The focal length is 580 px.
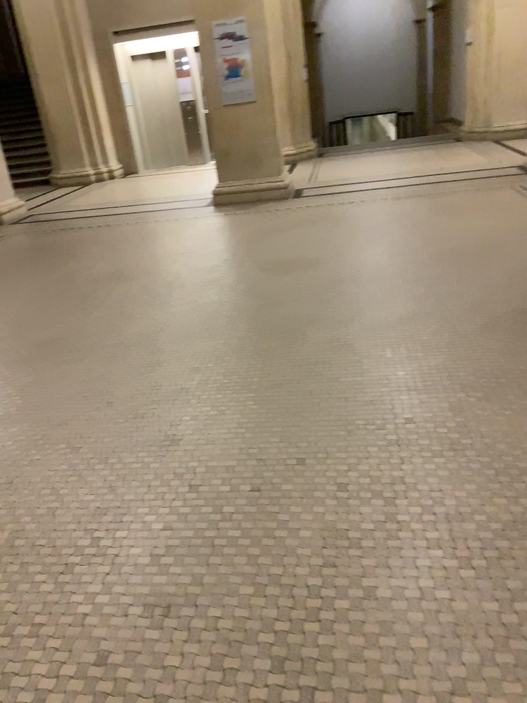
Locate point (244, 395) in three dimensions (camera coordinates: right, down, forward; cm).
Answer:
(-9, 25, 278)

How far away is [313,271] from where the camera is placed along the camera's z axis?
14.5ft

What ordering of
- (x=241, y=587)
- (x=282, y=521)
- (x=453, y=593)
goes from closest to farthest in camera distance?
(x=453, y=593) < (x=241, y=587) < (x=282, y=521)

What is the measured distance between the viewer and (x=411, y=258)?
174 inches

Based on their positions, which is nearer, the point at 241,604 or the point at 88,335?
the point at 241,604

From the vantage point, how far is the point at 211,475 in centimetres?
223

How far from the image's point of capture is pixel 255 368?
3.04 metres

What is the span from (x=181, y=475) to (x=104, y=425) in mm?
593

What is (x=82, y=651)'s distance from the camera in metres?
1.57

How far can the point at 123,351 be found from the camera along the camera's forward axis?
3449 mm

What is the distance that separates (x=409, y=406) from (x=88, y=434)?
143 cm

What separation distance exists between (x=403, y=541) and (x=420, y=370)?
1146mm

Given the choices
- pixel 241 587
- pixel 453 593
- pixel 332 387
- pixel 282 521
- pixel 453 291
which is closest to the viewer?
pixel 453 593

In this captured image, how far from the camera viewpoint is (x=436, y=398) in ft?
8.36

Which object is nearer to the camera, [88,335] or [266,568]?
[266,568]

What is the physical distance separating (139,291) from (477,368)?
2.69 metres

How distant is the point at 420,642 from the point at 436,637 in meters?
0.05

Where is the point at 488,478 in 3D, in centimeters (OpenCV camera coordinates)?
(79, 47, 203)

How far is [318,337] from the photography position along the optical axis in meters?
3.30

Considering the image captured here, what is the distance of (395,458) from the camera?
2.19 m

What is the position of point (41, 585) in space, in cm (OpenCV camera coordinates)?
(-69, 75, 180)

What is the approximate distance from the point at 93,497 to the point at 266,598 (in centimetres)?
85
